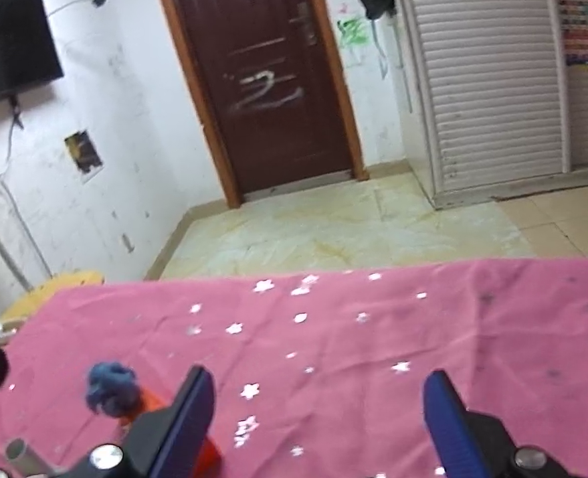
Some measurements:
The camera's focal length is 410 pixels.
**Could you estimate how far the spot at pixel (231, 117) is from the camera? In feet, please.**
8.0 feet.

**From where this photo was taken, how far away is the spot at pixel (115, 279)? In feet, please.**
5.7 feet.

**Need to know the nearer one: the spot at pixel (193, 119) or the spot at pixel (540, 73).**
The spot at pixel (540, 73).

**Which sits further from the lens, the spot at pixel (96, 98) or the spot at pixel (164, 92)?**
The spot at pixel (164, 92).

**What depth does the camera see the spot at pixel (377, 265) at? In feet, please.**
5.5 feet.

